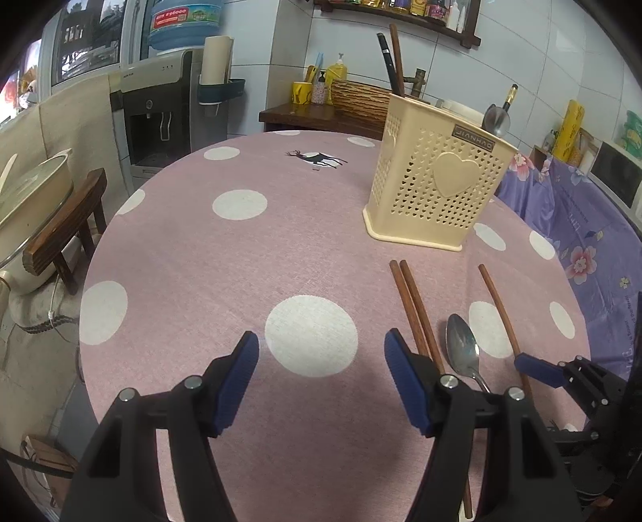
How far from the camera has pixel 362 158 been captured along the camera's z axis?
46.3cm

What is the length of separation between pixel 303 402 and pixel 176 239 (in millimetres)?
204

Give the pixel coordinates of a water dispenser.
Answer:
(161, 117)

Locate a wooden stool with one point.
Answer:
(60, 237)

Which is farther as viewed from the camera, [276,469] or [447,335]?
[447,335]

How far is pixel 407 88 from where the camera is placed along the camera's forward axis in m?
0.867

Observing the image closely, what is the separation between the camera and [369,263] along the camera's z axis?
244 millimetres

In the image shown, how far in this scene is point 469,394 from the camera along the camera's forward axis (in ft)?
0.212

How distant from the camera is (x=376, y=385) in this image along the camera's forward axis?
0.158m

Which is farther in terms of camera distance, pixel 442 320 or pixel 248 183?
pixel 248 183

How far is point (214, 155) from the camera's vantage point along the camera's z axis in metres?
0.387

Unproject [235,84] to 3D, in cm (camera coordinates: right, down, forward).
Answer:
(-28.2, -60.6, 59.6)

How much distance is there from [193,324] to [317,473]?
0.138m

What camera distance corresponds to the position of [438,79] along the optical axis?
2.657ft

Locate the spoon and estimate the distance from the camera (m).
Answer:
(462, 345), 0.175 m

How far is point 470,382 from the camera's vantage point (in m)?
0.163

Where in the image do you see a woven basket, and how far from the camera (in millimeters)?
(357, 105), 686 millimeters

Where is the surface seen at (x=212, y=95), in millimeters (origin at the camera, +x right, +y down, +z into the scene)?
(-334, -529, 551)

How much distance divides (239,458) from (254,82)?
1008 millimetres

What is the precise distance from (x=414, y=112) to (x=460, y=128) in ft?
0.156

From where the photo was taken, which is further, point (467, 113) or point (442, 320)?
point (467, 113)
